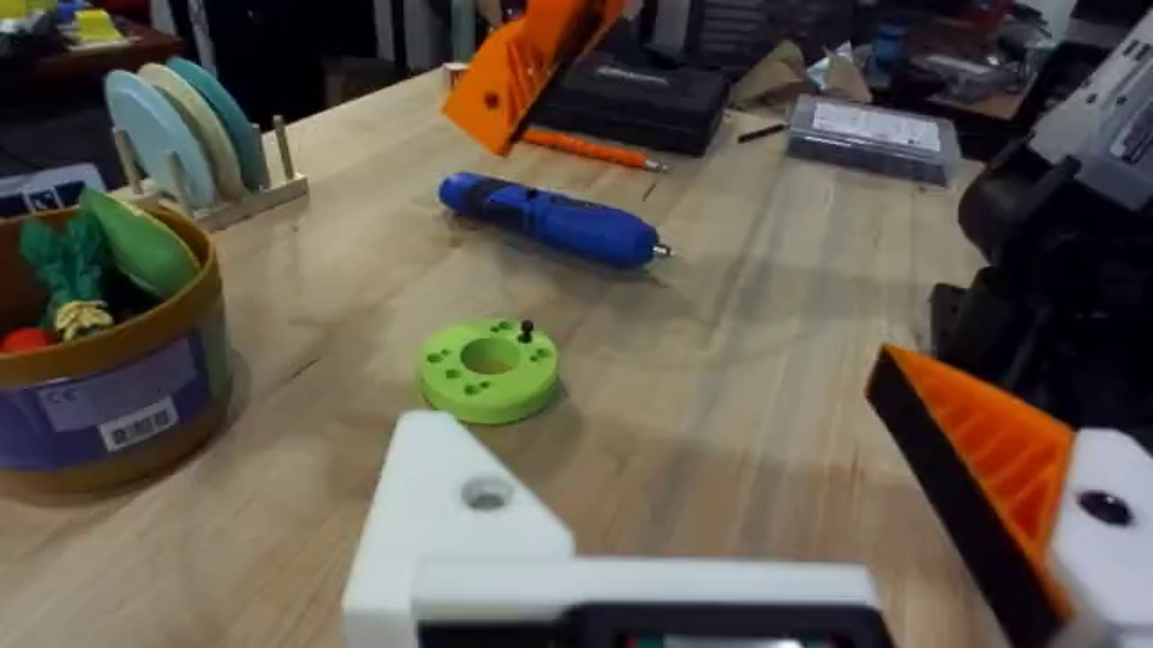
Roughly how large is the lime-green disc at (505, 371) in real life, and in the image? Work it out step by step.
True span ≈ 8.5 cm
Opposite edges: (418, 371), (557, 371)
Span in pixels = 557 - 418 = 139 px
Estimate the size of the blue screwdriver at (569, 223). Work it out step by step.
True span ≈ 21.5 cm
Opposite edges: (443, 184), (671, 255)
Span in pixels = √((671 - 443)² + (255 - 184)²) = 239 px
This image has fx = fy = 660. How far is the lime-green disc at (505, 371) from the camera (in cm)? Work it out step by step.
Distance = focal length · true span / span in pixels = 660 · 8.5 / 139 = 40.4 cm
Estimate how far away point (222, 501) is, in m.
0.335
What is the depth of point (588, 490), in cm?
36.0
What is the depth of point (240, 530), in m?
0.322
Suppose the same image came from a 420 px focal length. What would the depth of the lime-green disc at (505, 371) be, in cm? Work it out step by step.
Distance = focal length · true span / span in pixels = 420 · 8.5 / 139 = 25.7 cm
